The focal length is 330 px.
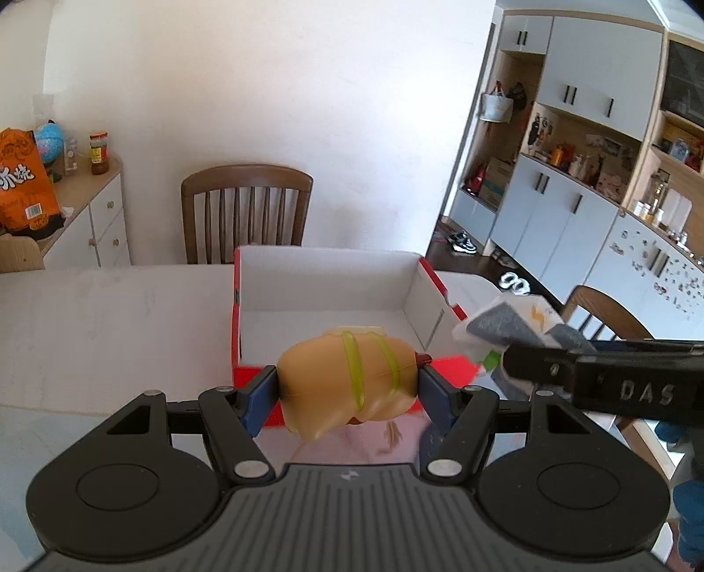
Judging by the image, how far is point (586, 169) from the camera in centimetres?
189.0

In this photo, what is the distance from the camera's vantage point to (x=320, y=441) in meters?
0.325

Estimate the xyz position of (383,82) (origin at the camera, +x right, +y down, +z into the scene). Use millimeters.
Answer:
(120, -727, 970)

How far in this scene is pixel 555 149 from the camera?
6.844ft

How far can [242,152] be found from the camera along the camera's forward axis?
98.6 centimetres

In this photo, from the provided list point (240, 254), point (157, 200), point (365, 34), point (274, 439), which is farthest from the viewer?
point (157, 200)

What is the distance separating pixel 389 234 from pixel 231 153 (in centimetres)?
72.1

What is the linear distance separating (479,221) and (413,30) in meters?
2.102

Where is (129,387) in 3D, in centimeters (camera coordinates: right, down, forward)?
(-25.7, 11.1, 31.3)

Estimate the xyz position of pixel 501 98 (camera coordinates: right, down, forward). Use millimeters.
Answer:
(1373, -1741, 2346)

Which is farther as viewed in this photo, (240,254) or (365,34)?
(365,34)

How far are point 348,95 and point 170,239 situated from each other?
2.659ft

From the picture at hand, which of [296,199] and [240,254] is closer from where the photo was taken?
[240,254]

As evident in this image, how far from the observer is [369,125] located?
1060mm

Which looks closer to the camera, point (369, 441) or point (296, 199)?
point (369, 441)

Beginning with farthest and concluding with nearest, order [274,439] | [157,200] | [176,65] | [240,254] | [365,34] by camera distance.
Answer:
[157,200]
[365,34]
[176,65]
[240,254]
[274,439]

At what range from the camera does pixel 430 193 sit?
1.310 metres

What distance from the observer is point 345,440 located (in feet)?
1.093

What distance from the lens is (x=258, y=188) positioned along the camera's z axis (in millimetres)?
1054

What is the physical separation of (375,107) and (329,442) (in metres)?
1.072

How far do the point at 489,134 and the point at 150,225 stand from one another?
9.418ft

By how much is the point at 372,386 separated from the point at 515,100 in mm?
3264

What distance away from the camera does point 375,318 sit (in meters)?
0.511
